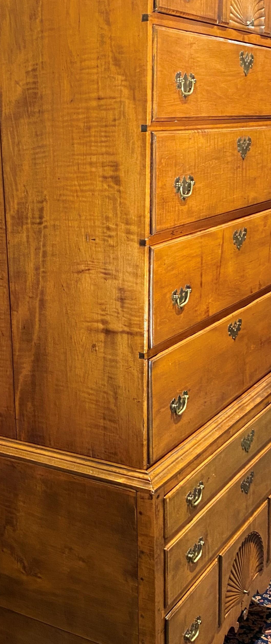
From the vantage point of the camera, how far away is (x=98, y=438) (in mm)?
1803

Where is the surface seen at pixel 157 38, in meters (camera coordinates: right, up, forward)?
(0.04, 0.57, 1.56)

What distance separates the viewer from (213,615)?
215 centimetres

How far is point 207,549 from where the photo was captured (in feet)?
6.73

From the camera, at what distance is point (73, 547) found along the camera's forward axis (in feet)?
6.13

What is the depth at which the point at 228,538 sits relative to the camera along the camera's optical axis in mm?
2194

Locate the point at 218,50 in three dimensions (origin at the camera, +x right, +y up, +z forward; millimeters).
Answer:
(198, 648, 1860)

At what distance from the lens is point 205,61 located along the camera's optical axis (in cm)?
180

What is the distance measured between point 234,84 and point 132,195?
1.83ft

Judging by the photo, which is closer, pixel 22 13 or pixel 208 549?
pixel 22 13

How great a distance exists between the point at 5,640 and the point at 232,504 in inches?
28.8

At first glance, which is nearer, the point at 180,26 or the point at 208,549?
the point at 180,26

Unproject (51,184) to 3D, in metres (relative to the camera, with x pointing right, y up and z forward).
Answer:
(-0.19, 0.31, 1.73)

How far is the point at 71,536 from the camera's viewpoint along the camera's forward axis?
1.86 meters

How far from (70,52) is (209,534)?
1253mm

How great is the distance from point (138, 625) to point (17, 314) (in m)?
0.79

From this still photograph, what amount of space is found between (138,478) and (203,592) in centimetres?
51

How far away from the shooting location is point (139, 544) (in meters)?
1.75

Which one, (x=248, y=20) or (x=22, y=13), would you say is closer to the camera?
(x=22, y=13)

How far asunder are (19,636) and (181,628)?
0.46 meters

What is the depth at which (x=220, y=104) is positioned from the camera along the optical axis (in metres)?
1.91
